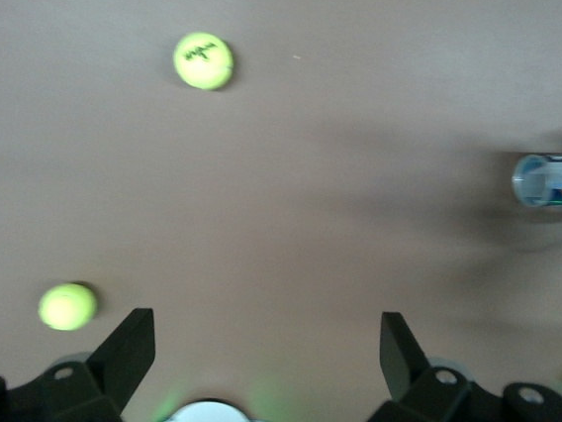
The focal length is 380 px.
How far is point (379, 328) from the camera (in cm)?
65.6
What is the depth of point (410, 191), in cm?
58.9
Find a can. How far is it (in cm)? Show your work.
Pixel: (561, 181)
Endpoints: (558, 154), (558, 205)
Size in the image = 205 - 154 = 51 px
Real size ≈ 7.3 cm
Distance from the camera = focal length * real size / size in the image = 380 * 7.3 / 51 = 54.4 cm
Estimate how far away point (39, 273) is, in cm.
59.3
